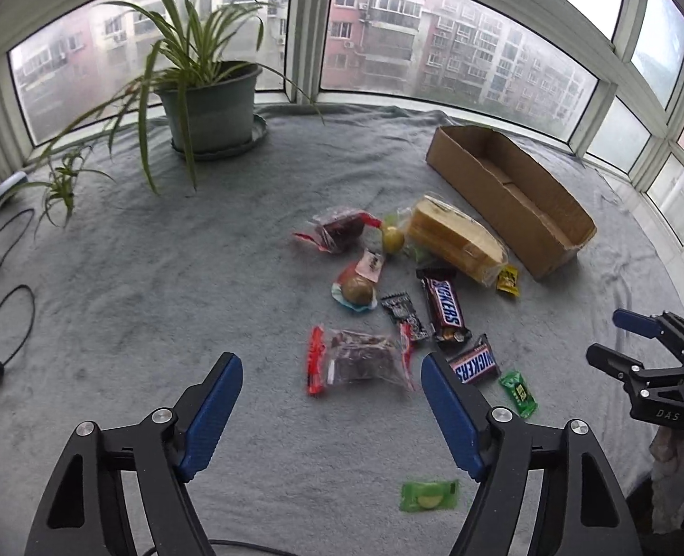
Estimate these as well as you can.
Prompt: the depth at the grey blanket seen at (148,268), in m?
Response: About 0.24 m from the camera.

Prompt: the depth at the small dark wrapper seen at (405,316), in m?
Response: About 0.24 m from the camera.

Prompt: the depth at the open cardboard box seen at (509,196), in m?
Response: About 0.30 m from the camera.

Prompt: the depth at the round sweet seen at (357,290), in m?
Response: About 0.24 m from the camera.

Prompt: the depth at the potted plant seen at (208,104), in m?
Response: About 0.28 m from the camera.

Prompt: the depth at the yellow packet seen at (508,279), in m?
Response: About 0.29 m from the camera.

